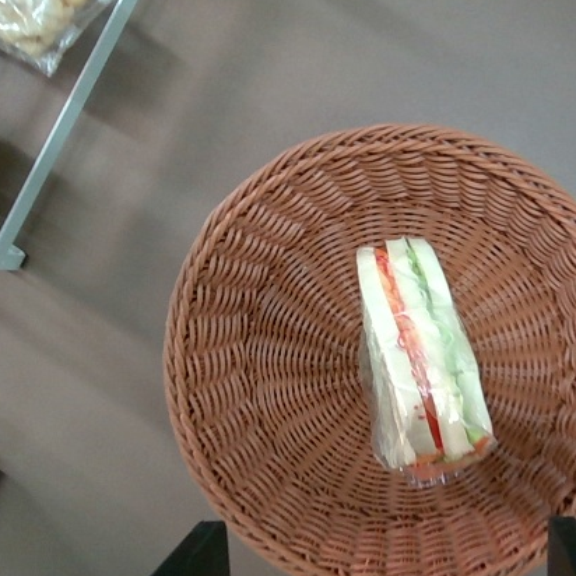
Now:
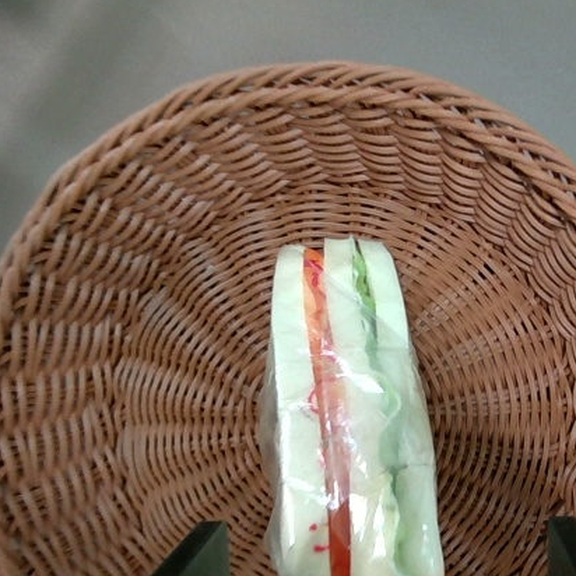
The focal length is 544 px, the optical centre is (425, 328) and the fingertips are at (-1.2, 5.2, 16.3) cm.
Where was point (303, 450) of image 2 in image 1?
[401, 369]
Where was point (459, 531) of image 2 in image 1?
[496, 429]
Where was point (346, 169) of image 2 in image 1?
[392, 190]
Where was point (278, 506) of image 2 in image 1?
[391, 400]
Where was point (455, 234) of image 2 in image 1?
[471, 226]
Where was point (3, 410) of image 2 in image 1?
[189, 376]
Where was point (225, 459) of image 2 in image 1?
[331, 397]
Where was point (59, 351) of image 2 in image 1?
[214, 335]
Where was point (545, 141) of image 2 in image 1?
[527, 163]
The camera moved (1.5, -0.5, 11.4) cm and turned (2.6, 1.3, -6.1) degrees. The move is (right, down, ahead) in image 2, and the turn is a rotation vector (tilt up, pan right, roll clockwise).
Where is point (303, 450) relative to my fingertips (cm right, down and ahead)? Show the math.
Match in image 1: (401, 369)
Lens distortion: small
Without the rotation = (401, 369) rotated by (-2.6, -1.3, 6.1) degrees = (383, 390)
Disparity in x = 383 - 303 = 80 px
Pixels from centre = 383 - 425 = -42 px
Depth = (focal length * move right - pixels from centre * move ahead) / disparity = (544 * 1.5 - (-42) * 11.4) / 80 = (816 - (-478.8)) / 80 = 1294.8 / 80 = 16.2 cm
Right of the camera = (x - centre x) * depth / focal length = (303 - 425) * 16.2 / 544 = -3.6 cm
Down from the camera = (y - centre y) * depth / focal length = (450 - 328) * 16.2 / 544 = 3.6 cm
From the fingertips = (right, down, depth) - fingertips = (-3.6, 3.6, 16.2) - (-1.2, 5.2, 16.3) = (-2.4, -1.6, -0.1) cm
Between the fingers? maybe
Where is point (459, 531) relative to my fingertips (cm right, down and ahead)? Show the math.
Match in image 1: (496, 429)
Lens distortion: small
Without the rotation = (496, 429) rotated by (-2.6, -1.3, 6.1) degrees = (472, 461)
Disparity in y = 461 - 531 = -70 px
Pixels from centre = 461 - 328 = 133 px
Depth = (focal length * move down - pixels from centre * move ahead) / disparity = (544 * (-0.5) - 133 * 11.4) / (-70) = (-272 - 1516.2) / (-70) = -1788.2 / (-70) = 25.5 cm
Right of the camera = (x - centre x) * depth / focal length = (459 - 425) * 25.5 / 544 = 1.6 cm
Down from the camera = (y - centre y) * depth / focal length = (531 - 328) * 25.5 / 544 = 9.5 cm
From the fingertips = (right, down, depth) - fingertips = (1.6, 9.5, 25.5) - (-1.2, 5.2, 16.3) = (2.8, 4.3, 9.2) cm
Between the fingers? no
